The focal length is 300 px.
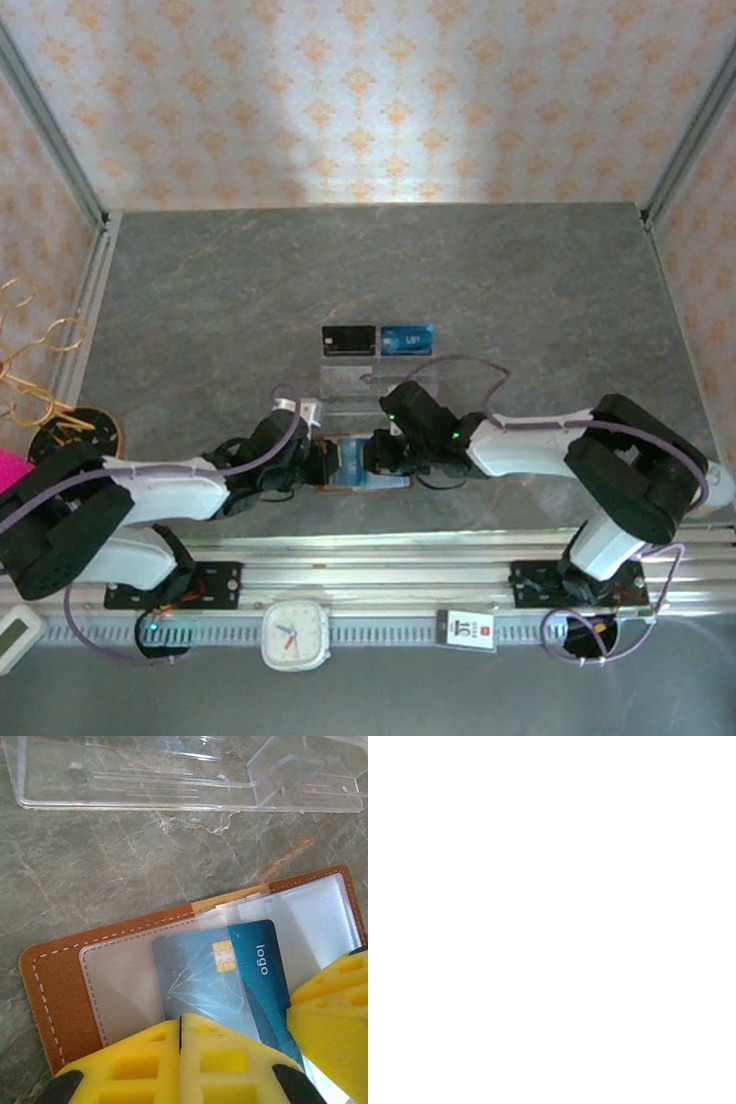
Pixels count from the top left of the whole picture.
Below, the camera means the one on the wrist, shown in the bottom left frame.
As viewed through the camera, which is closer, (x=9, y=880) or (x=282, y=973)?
(x=9, y=880)

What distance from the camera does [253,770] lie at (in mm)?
142

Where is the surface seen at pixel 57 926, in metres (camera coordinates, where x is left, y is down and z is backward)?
(0.037, 0.002, -0.088)

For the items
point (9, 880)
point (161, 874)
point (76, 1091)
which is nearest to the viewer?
point (76, 1091)

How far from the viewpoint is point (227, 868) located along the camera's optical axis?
12.6 cm

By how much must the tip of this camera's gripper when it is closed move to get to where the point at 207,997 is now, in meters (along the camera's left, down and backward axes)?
(-0.007, -0.008, -0.010)

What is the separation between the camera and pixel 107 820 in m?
0.101

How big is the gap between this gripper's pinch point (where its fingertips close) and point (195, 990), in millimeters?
14

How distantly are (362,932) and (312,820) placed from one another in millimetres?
67

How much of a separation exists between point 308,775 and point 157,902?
0.404ft

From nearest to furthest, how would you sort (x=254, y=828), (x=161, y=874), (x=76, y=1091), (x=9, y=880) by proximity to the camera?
(x=76, y=1091) → (x=9, y=880) → (x=161, y=874) → (x=254, y=828)

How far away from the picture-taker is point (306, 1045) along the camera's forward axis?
0.107 m

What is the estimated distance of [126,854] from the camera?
0.337 ft

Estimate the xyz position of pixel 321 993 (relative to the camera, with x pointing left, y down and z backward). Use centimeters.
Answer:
(-5.2, 2.8, -11.4)

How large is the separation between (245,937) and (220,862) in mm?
33

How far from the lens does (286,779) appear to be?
0.155 meters

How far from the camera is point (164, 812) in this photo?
0.114 m

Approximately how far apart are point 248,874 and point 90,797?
0.071 meters

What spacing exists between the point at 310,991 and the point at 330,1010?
2.0 cm

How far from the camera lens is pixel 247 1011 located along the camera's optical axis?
4.30 inches

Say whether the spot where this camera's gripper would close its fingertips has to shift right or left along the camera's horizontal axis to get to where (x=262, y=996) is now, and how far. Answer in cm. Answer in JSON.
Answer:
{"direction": "right", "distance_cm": 2.9}

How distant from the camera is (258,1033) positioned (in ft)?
0.361

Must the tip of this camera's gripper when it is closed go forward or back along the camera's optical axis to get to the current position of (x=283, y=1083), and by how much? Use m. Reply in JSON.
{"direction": "back", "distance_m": 0.037}

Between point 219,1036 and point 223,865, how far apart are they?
0.072m

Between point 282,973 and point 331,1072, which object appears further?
point 282,973

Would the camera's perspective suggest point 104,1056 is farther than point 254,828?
No

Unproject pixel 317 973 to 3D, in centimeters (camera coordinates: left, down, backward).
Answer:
(-6.1, 2.4, -13.7)
